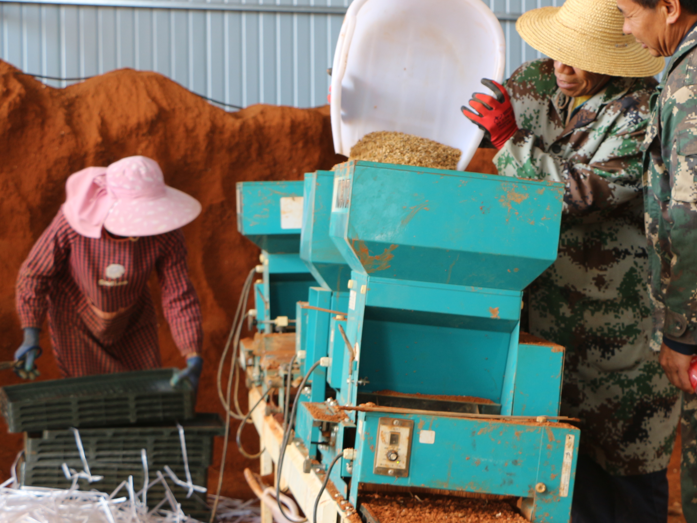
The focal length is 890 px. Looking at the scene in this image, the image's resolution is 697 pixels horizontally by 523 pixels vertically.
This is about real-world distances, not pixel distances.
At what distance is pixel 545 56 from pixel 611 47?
0.80 metres

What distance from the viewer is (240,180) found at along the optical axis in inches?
271

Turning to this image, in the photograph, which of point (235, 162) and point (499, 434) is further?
point (235, 162)

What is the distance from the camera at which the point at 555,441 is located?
2010 mm

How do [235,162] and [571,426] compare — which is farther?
[235,162]

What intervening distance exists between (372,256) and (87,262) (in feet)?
7.69

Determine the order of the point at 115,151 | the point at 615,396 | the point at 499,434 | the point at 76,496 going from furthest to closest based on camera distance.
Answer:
1. the point at 115,151
2. the point at 76,496
3. the point at 615,396
4. the point at 499,434

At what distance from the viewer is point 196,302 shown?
418cm

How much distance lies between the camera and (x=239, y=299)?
6269 mm

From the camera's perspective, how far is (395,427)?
2.00 meters

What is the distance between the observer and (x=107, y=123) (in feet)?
21.3

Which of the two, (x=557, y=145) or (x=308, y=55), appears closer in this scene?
(x=557, y=145)

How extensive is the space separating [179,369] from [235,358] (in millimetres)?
357

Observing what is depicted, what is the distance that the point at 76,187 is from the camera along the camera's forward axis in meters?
4.05

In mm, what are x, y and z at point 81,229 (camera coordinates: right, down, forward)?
(-1135, -140, 3897)

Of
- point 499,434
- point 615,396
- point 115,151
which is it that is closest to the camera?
point 499,434

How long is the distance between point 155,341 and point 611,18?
285 cm

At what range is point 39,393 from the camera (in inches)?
151

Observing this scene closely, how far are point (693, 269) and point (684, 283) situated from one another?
4cm

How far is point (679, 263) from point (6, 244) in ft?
17.1

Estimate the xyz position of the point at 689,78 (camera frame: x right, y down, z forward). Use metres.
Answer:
(0.82, -0.44, 2.08)

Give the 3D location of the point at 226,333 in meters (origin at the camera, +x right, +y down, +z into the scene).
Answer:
(-0.86, 0.51, 6.43)

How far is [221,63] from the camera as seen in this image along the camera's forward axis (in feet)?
23.2
